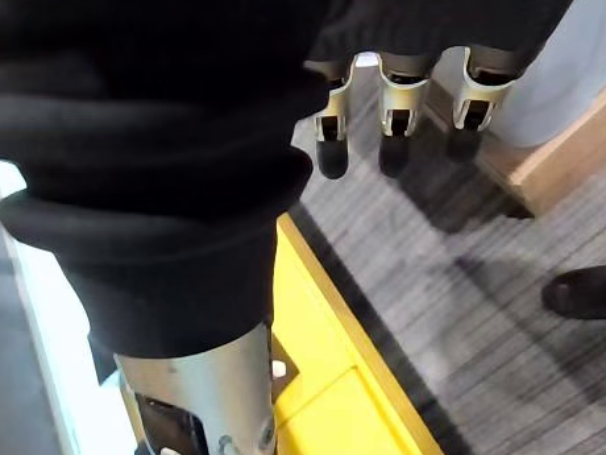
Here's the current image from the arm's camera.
depth of the spot at 572,363: 0.50m
depth of the spot at 414,106: 0.17m
Distance (the spot at 550,207, the spot at 422,405): 0.36m
closest to lens, the spot at 393,120 or the spot at 474,286: the spot at 393,120
depth at the spot at 422,405: 0.62m
